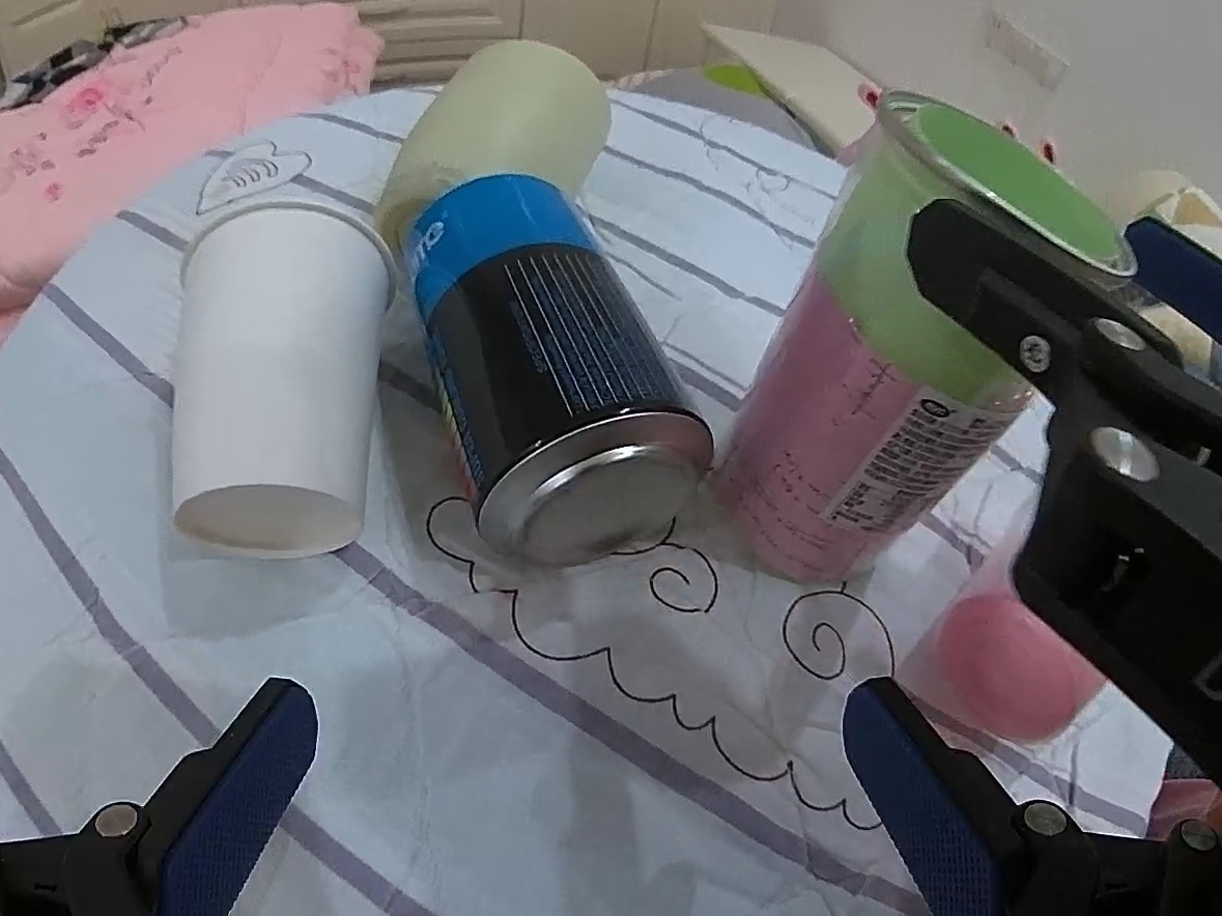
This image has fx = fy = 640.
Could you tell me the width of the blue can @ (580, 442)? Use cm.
My estimate is 5.7 cm.

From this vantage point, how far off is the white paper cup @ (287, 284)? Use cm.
15.0 cm.

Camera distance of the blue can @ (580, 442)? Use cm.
I'd estimate 14.0 cm.

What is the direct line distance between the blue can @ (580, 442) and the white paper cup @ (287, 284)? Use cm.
About 9.0 cm apart.

